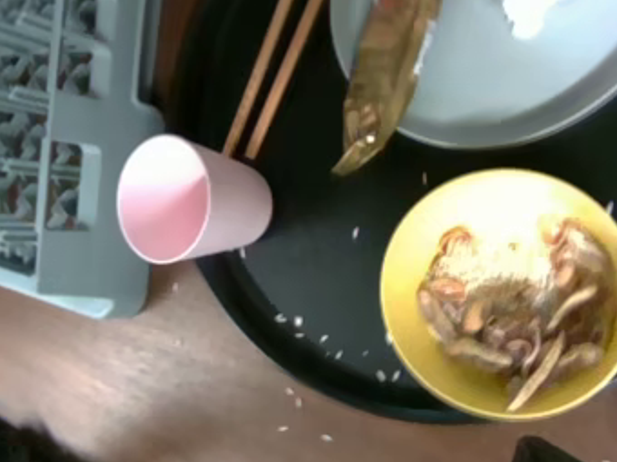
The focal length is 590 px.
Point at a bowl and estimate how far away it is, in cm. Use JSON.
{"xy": [496, 202], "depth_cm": 31.0}
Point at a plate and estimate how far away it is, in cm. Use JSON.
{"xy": [509, 87], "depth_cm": 31.9}
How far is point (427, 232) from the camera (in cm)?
32.4
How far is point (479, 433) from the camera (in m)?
0.33
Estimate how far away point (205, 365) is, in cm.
45.0
